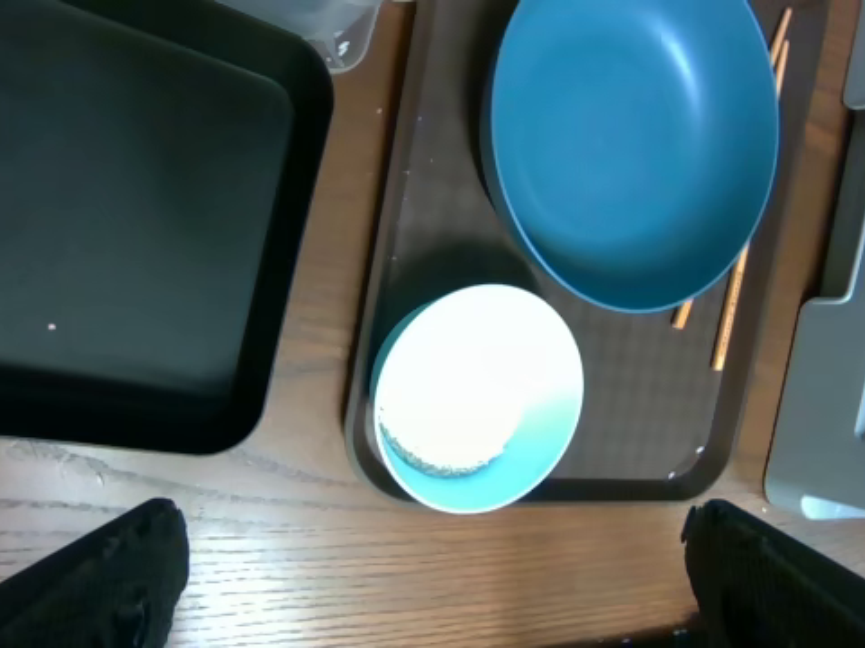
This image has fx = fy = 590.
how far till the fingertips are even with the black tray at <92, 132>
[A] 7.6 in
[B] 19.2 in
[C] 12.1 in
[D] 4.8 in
[A]

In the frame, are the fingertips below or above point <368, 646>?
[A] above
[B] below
[A]

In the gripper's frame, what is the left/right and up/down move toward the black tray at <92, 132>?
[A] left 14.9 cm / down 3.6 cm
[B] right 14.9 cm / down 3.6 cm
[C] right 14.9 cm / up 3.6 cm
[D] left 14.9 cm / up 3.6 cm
[D]

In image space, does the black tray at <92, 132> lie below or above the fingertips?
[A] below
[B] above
[B]

